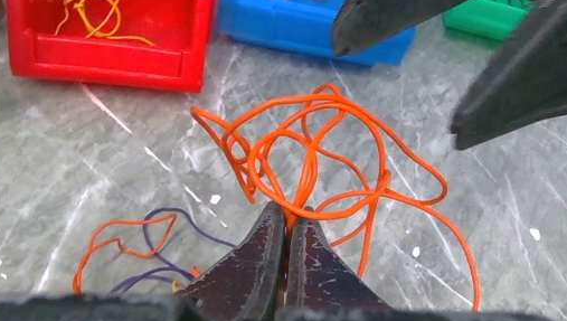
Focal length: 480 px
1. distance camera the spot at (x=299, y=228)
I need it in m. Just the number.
0.120
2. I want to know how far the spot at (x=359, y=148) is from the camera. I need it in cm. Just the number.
37.4
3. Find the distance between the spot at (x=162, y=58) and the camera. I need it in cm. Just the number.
32.8
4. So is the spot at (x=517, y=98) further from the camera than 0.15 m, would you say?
nope
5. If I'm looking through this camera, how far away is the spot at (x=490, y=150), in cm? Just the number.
40.1
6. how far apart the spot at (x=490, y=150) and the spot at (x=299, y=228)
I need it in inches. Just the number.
13.0
